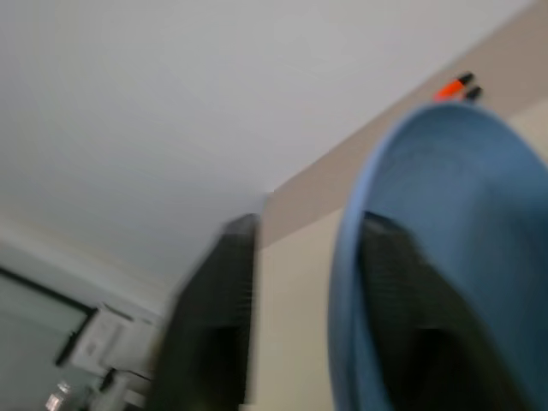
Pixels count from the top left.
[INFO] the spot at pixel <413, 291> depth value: 0.065 m
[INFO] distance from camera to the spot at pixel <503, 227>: 0.156 m
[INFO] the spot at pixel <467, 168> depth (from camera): 0.151 m
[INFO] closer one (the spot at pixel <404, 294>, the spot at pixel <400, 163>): the spot at pixel <404, 294>
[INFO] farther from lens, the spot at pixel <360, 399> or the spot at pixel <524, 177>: the spot at pixel <524, 177>
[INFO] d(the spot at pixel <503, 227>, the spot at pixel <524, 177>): 0.025 m
